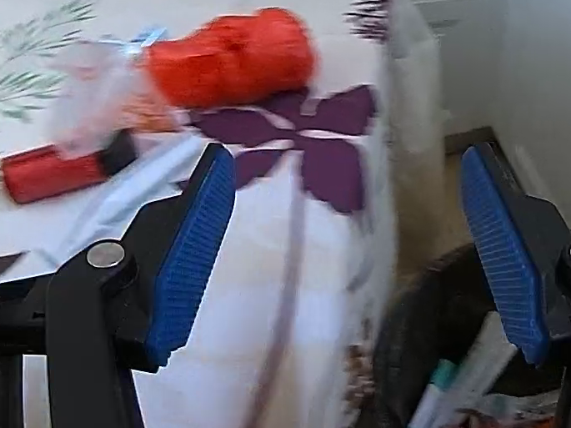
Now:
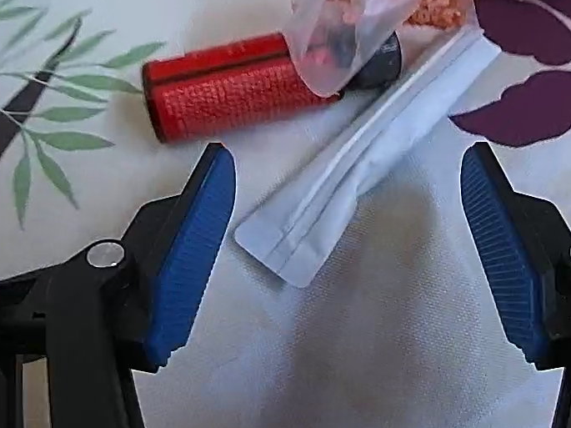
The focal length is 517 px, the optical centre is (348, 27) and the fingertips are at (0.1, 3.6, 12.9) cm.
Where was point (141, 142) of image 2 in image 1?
[10, 204]
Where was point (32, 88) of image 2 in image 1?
out of view
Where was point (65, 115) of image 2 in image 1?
out of view
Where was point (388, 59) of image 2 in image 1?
[119, 153]
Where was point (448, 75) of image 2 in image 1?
[158, 160]
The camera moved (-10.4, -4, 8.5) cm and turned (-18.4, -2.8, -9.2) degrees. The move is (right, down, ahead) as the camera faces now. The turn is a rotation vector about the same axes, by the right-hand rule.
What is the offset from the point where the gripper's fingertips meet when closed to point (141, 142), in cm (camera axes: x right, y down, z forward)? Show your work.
In image 1: (10, 204)
Lens distortion: too large to triangulate
Estimated depth: about 13.6 cm
Right of the camera: about -5.9 cm
Down from the camera: about 3.3 cm
Offset = (right, down, depth) - fingertips = (-5.9, 3.3, 13.6) - (0.1, 3.6, 12.9) = (-6.0, -0.3, 0.7) cm
Would closing now pinch that exact spot? no
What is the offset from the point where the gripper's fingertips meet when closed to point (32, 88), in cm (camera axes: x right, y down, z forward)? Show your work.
In image 1: out of view, so can't triangulate
Estimated depth: about 14.4 cm
Right of the camera: about -10.3 cm
Down from the camera: about 2.0 cm
Offset = (right, down, depth) - fingertips = (-10.3, 2.0, 14.4) - (0.1, 3.6, 12.9) = (-10.4, -1.6, 1.5) cm
Would closing now pinch that exact spot? no
